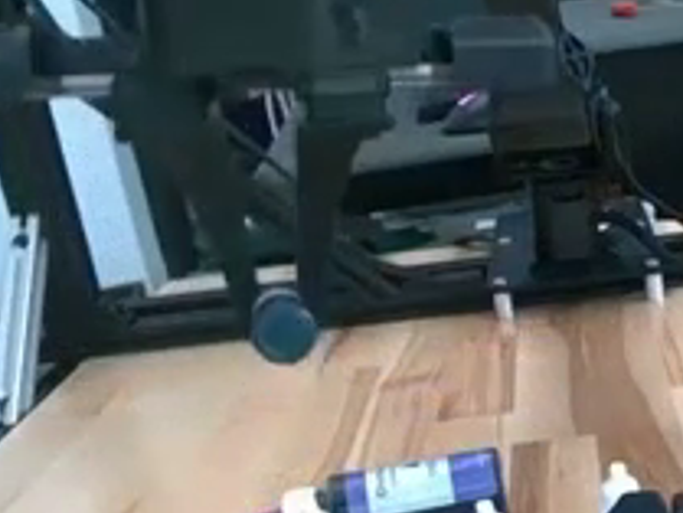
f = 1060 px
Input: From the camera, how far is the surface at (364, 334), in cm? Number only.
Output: 76.3
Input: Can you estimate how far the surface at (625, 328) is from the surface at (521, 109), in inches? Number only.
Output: 6.3
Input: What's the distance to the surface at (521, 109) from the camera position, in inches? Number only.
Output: 27.6
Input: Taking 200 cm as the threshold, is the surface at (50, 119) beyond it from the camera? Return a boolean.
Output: False
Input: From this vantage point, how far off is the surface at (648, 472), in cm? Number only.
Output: 48.5
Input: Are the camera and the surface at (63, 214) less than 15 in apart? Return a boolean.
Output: False
